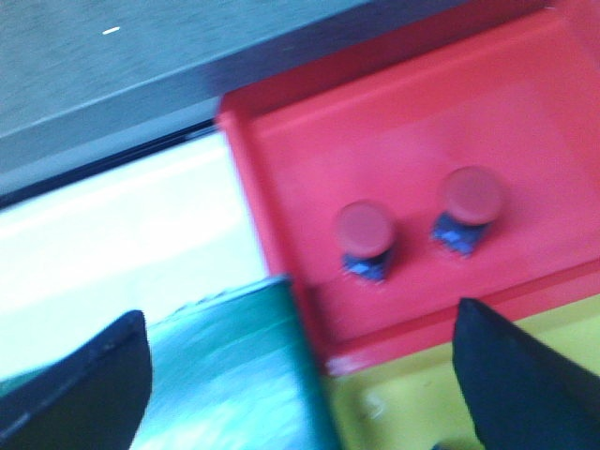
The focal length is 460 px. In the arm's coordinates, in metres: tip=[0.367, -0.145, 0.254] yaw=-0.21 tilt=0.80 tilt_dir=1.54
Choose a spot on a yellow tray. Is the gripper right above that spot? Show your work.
Yellow tray: pixel (403, 403)
Going straight down, the gripper lands at: (367, 392)
Offset right in the picture ≈ 0.023 m
Offset up in the picture ≈ -0.006 m
Picture right, in the arm's axes = (cos(yaw), sin(yaw)) = (cos(-0.21), sin(-0.21)) = (0.978, -0.208)
Picture up, in the arm's axes = (-sin(yaw), cos(yaw)) = (0.208, 0.978)
Move = offset right × picture right + offset up × picture up = 0.023 × (0.978, -0.208) + (-0.006) × (0.208, 0.978) = (0.021, -0.011) m
New position = tip + move = (0.367, -0.145) + (0.021, -0.011) = (0.388, -0.156) m
Length of the move = √(0.021² + (-0.011)²) = 0.024 m
Lined up (within 0.02 m)? 0.024 ≥ 0.02, so no
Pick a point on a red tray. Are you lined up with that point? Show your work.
Red tray: pixel (504, 100)
Going straight down, the gripper lands at: (367, 392)
Offset right in the picture ≈ 0.127 m
Offset up in the picture ≈ 0.218 m
Picture right, in the arm's axes = (cos(yaw), sin(yaw)) = (cos(-0.21), sin(-0.21)) = (0.978, -0.208)
Picture up, in the arm's axes = (-sin(yaw), cos(yaw)) = (0.208, 0.978)
Move = offset right × picture right + offset up × picture up = 0.127 × (0.978, -0.208) + 0.218 × (0.208, 0.978) = (0.170, 0.187) m
New position = tip + move = (0.367, -0.145) + (0.170, 0.187) = (0.537, 0.042) m
Length of the move = √(0.170² + 0.187²) = 0.253 m
Lined up (within 0.02 m)? 0.253 ≥ 0.02, so no
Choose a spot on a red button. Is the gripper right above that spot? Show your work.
Red button: pixel (366, 232)
Going straight down, the gripper lands at: (367, 392)
Offset right in the picture ≈ 0.011 m
Offset up in the picture ≈ 0.087 m
Picture right, in the arm's axes = (cos(yaw), sin(yaw)) = (cos(-0.21), sin(-0.21)) = (0.978, -0.208)
Picture up, in the arm's axes = (-sin(yaw), cos(yaw)) = (0.208, 0.978)
Move = offset right × picture right + offset up × picture up = 0.011 × (0.978, -0.208) + 0.087 × (0.208, 0.978) = (0.029, 0.083) m
New position = tip + move = (0.367, -0.145) + (0.029, 0.083) = (0.396, -0.062) m
Length of the move = √(0.029² + 0.083²) = 0.088 m
Lined up (within 0.02 m)? 0.088 ≥ 0.02, so no
